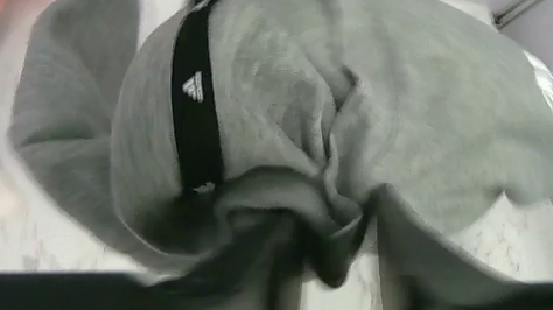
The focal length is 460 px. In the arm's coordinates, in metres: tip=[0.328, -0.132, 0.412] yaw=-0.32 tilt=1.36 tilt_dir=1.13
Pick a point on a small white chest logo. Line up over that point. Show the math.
Small white chest logo: pixel (193, 86)
Going straight down, the gripper lands at: (338, 195)
Gap right in the picture ≈ -0.051 m
Gap up in the picture ≈ 0.023 m
Picture right, in the arm's axes = (cos(yaw), sin(yaw)) = (cos(-0.32), sin(-0.32)) = (0.949, -0.315)
Picture up, in the arm's axes = (-sin(yaw), cos(yaw)) = (0.315, 0.949)
Move = gap right × picture right + gap up × picture up = -0.051 × (0.949, -0.315) + 0.023 × (0.315, 0.949) = (-0.041, 0.038) m
New position = tip + move = (0.328, -0.132) + (-0.041, 0.038) = (0.287, -0.094) m
Length of the move = √((-0.041)² + 0.038²) = 0.056 m
Already lined up (within 0.02 m)? 0.056 ≥ 0.02, so no
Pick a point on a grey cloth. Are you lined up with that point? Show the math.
Grey cloth: pixel (358, 84)
Going straight down, the gripper lands at: (338, 195)
Gap right in the picture ≈ -0.004 m
Gap up in the picture ≈ 0.029 m
Picture right, in the arm's axes = (cos(yaw), sin(yaw)) = (cos(-0.32), sin(-0.32)) = (0.949, -0.315)
Picture up, in the arm's axes = (-sin(yaw), cos(yaw)) = (0.315, 0.949)
Move = gap right × picture right + gap up × picture up = -0.004 × (0.949, -0.315) + 0.029 × (0.315, 0.949) = (0.005, 0.029) m
New position = tip + move = (0.328, -0.132) + (0.005, 0.029) = (0.333, -0.103) m
Length of the move = √(0.005² + 0.029²) = 0.029 m
Lined up (within 0.02 m)? 0.029 ≥ 0.02, so no
